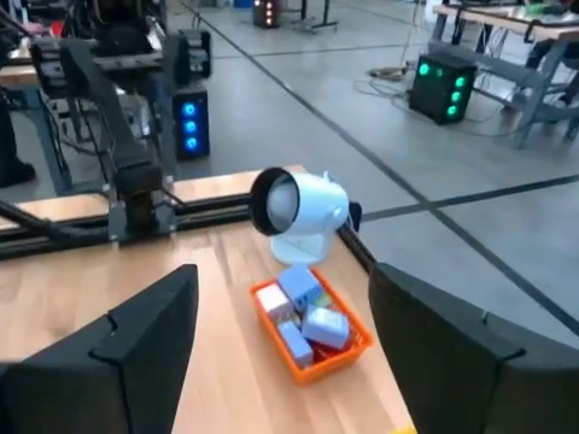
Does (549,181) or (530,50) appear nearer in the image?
(549,181)

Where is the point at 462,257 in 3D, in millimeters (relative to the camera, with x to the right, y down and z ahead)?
(875, 205, 2083)

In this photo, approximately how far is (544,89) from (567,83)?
46.1 centimetres

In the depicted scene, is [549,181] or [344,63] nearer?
[549,181]

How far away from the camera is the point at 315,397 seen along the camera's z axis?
0.500m

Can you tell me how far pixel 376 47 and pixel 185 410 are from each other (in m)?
5.771

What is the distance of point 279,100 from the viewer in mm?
3820

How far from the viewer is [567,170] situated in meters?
2.936

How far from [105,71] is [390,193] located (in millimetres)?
2306

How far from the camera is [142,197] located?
0.687 m

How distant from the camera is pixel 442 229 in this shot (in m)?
2.267

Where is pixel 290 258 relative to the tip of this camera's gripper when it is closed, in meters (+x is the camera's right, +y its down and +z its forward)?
(0.000, 0.055, 0.589)

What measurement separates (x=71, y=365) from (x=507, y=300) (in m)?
2.094

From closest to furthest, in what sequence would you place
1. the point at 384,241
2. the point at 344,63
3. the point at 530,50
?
the point at 384,241
the point at 530,50
the point at 344,63

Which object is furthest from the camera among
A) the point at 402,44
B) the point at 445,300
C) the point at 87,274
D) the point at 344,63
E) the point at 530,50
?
the point at 402,44

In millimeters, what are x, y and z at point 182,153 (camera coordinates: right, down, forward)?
(-767, -455, 2749)

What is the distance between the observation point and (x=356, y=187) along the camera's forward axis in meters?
2.581

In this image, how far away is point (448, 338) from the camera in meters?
0.074

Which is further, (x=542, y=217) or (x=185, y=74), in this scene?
(x=542, y=217)

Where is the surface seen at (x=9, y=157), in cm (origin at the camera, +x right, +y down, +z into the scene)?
(-156.4, -33.4, 203.1)

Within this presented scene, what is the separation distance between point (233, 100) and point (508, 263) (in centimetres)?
272.3

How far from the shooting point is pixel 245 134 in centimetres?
314.3

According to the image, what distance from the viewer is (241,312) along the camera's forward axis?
60.0 cm

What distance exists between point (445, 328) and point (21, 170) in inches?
104.36

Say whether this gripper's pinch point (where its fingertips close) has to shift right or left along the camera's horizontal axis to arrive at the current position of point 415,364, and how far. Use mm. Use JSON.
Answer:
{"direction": "right", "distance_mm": 27}

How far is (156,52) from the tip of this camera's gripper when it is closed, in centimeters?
38.7

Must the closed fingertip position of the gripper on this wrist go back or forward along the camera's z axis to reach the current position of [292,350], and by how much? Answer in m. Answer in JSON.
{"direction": "forward", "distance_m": 0.387}
